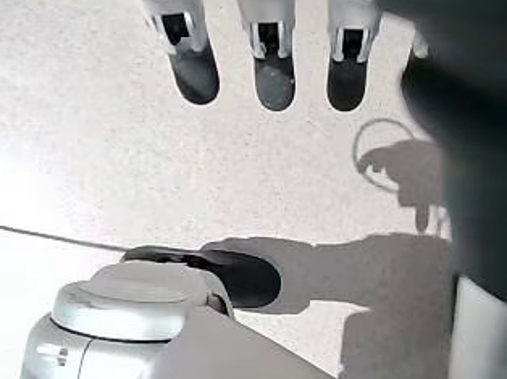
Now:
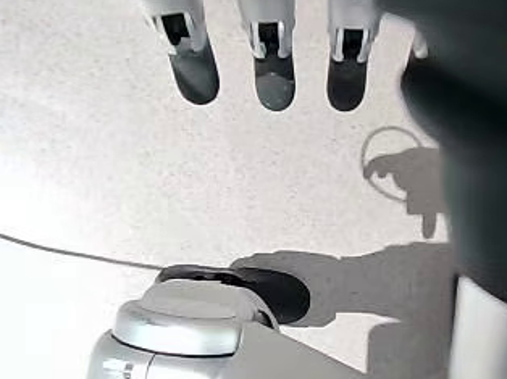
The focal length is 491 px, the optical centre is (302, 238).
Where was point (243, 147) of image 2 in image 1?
[214, 127]
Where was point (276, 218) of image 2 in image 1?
[248, 201]
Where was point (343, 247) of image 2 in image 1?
[319, 234]
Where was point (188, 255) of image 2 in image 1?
[154, 236]
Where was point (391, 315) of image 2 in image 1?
[365, 303]
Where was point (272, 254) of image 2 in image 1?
[245, 239]
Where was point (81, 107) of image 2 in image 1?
[44, 80]
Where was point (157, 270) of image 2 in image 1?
[121, 251]
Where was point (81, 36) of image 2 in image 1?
[44, 5]
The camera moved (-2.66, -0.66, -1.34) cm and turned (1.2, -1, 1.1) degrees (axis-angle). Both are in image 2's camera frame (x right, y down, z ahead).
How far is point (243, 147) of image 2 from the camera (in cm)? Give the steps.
Match in image 1: (214, 127)
Lens distortion: small
Without the rotation = (214, 127) rotated by (-1.2, 1, -1.1) degrees = (221, 140)
Parallax in x = 221 − 243 = -22 px
Pixels from centre = 221 − 302 = -81 px
Depth = (focal length × move right − pixels from centre × move ahead) ÷ parallax = (491 × (-2.66) − (-81) × (-1.34)) ÷ (-22) = (-1306.06 − 108.54) ÷ (-22) = -1414.6 ÷ (-22) = 64.3 cm
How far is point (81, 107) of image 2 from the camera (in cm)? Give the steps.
Match in image 1: (44, 80)
Lens distortion: small
Without the rotation = (44, 80) rotated by (-1.2, 1, -1.1) degrees = (54, 97)
Parallax in x = 54 − 81 = -27 px
Pixels from centre = 54 − 302 = -248 px
Depth = (focal length × move right − pixels from centre × move ahead) ÷ parallax = (491 × (-2.66) − (-248) × (-1.34)) ÷ (-27) = (-1306.06 − 332.32) ÷ (-27) = -1638.38 ÷ (-27) = 60.7 cm
